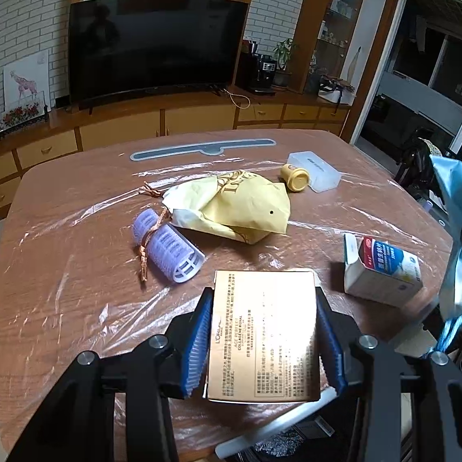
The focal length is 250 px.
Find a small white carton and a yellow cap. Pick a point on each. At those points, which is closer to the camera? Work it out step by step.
Small white carton: at (382, 271), depth ≈ 22.0 cm
Yellow cap: at (295, 177), depth ≈ 34.1 cm
Depths: 22.0 < 34.1
Closer to the camera: small white carton
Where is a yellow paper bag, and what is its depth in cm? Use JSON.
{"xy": [236, 210], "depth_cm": 23.7}
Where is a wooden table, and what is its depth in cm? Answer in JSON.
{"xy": [61, 279], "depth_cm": 18.6}
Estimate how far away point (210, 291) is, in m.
0.105
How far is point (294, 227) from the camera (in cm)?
30.7
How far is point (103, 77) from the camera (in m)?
1.118
